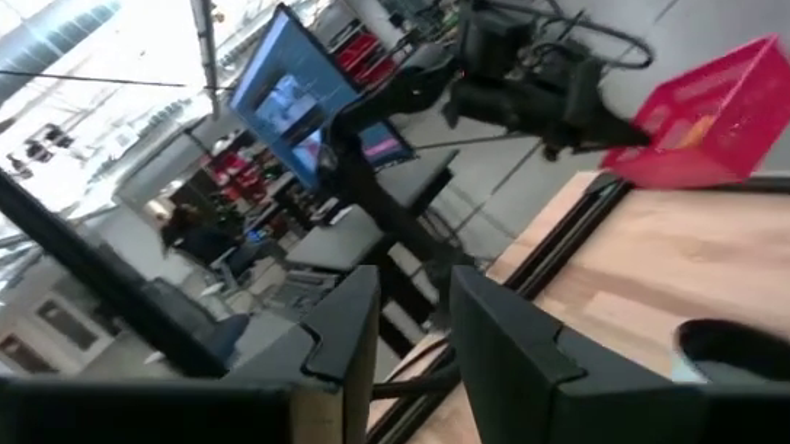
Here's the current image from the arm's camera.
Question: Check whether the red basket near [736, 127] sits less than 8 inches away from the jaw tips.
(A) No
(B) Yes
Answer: A

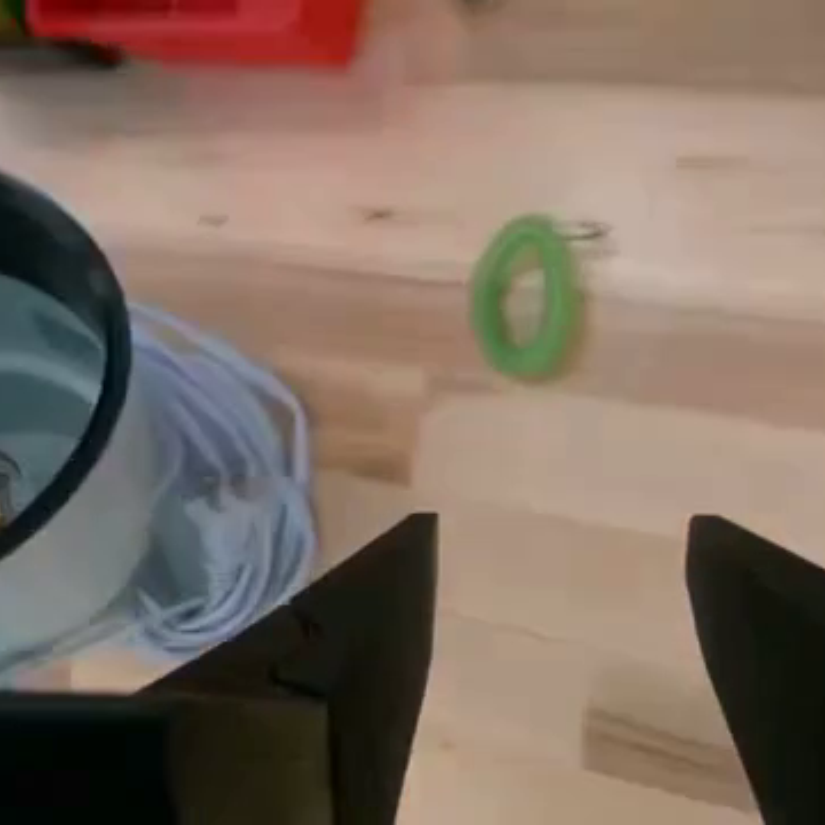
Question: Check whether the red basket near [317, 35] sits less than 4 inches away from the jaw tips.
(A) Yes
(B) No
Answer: B

